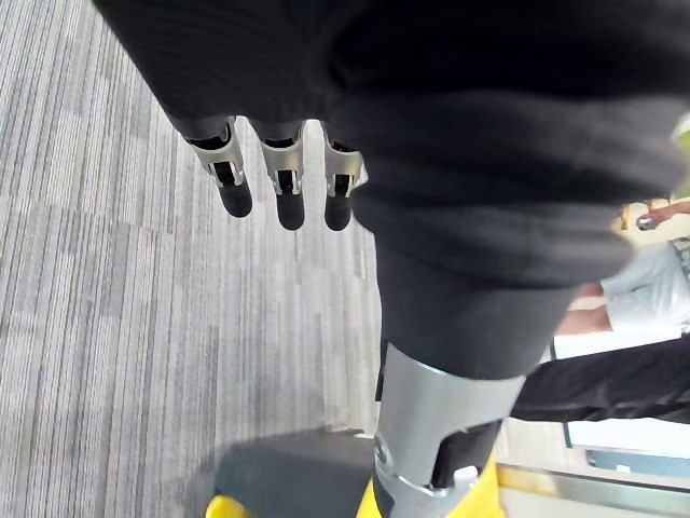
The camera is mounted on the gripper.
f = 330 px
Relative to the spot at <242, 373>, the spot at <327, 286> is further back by 190 millimeters.
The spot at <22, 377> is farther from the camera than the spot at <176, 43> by 370 millimeters.
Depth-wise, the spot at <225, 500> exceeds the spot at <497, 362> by 493 millimeters.
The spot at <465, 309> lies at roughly 83 millimeters from the camera.
